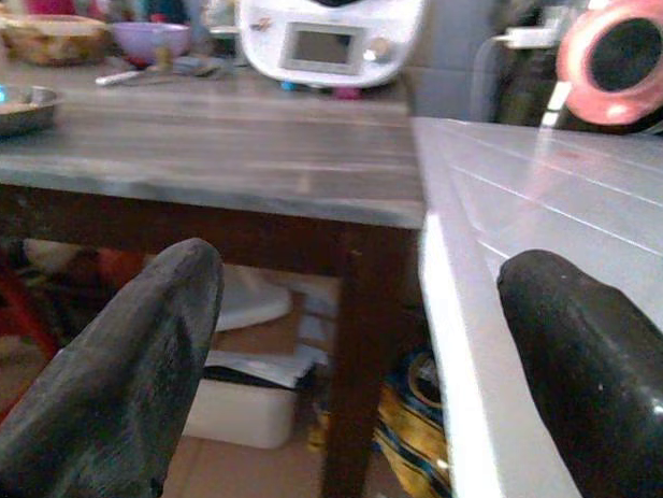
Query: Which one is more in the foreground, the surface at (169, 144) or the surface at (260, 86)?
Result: The surface at (169, 144)
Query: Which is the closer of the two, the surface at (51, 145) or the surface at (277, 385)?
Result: The surface at (51, 145)
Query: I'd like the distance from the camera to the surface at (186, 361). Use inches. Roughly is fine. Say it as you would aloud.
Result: Three inches
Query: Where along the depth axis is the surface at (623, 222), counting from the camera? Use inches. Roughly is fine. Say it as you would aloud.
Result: Fourteen inches
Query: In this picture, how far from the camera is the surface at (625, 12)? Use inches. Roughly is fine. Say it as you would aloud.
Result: Twenty inches
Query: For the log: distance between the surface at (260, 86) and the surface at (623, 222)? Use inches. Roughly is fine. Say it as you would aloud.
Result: Twenty-two inches
